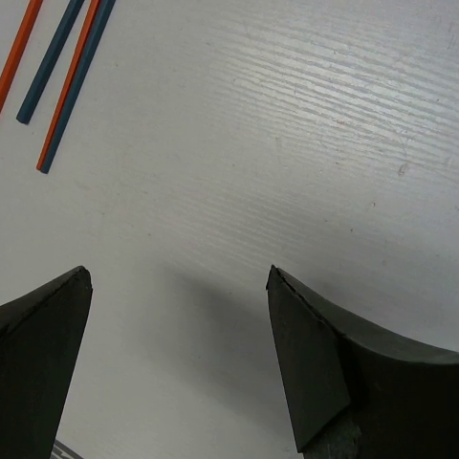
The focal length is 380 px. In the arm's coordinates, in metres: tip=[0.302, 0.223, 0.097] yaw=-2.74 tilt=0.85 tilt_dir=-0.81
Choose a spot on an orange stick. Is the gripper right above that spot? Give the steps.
Orange stick: at (4, 85)
Spot straight below the gripper: (236, 249)
Error right in the picture ≈ -0.174 m
Error up in the picture ≈ 0.111 m
Picture right, in the arm's axes = (cos(yaw), sin(yaw)) = (cos(-2.74), sin(-2.74)) = (-0.920, -0.391)
Picture up, in the arm's axes = (-sin(yaw), cos(yaw)) = (0.391, -0.920)
Move = error right × picture right + error up × picture up = -0.174 × (-0.920, -0.391) + 0.111 × (0.391, -0.920) = (0.203, -0.034) m
Target = tip + move = (0.302, 0.223) + (0.203, -0.034) = (0.505, 0.189) m
Length of the move = √(0.203² + (-0.034)²) = 0.206 m
Lined up (within 0.02 m)? 0.206 ≥ 0.02, so no
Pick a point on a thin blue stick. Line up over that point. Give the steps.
Thin blue stick: at (58, 38)
Spot straight below the gripper: (236, 249)
Error right in the picture ≈ -0.121 m
Error up in the picture ≈ 0.135 m
Picture right, in the arm's axes = (cos(yaw), sin(yaw)) = (cos(-2.74), sin(-2.74)) = (-0.920, -0.391)
Picture up, in the arm's axes = (-sin(yaw), cos(yaw)) = (0.391, -0.920)
Move = error right × picture right + error up × picture up = -0.121 × (-0.920, -0.391) + 0.135 × (0.391, -0.920) = (0.164, -0.077) m
Target = tip + move = (0.302, 0.223) + (0.164, -0.077) = (0.466, 0.146) m
Length of the move = √(0.164² + (-0.077)²) = 0.181 m
Lined up already (within 0.02 m)? 0.181 ≥ 0.02, so no
